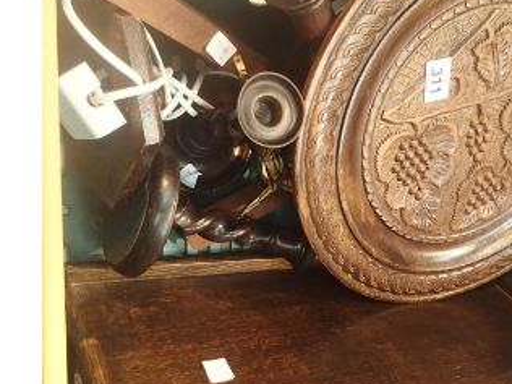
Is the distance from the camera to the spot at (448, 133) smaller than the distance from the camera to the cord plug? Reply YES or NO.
NO
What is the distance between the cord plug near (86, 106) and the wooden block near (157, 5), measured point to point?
approx. 0.093 metres
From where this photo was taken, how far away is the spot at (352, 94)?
approx. 0.738 metres
